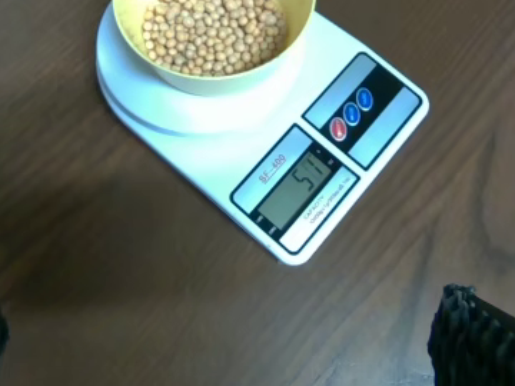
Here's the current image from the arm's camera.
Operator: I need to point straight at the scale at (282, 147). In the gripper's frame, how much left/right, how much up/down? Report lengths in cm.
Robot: Right by 4.0 cm; down by 5.5 cm
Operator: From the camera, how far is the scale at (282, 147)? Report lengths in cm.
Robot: 30.0 cm
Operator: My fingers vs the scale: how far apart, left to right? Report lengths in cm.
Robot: Right by 4.0 cm
